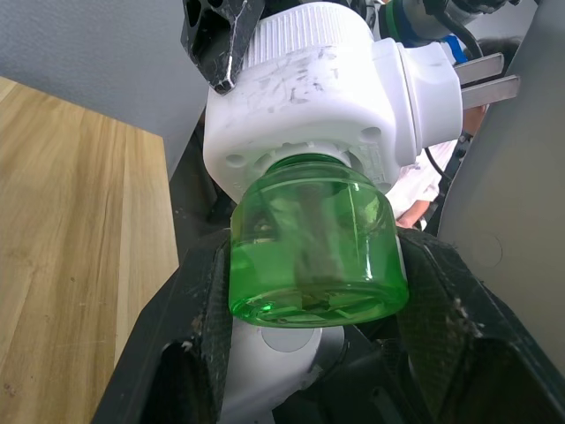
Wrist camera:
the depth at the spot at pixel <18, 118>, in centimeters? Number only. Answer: 36.4
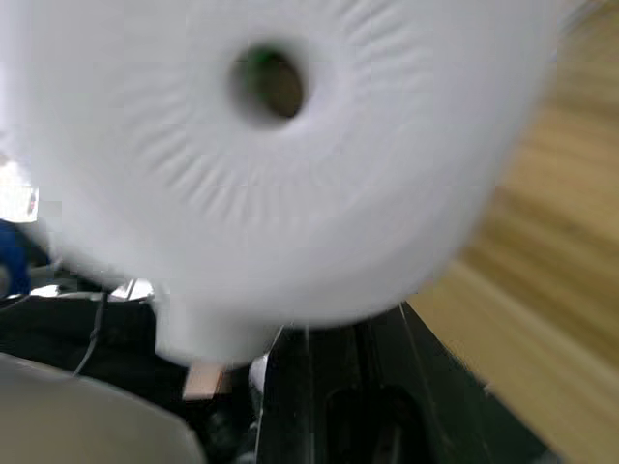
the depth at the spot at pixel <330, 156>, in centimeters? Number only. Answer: 5.4
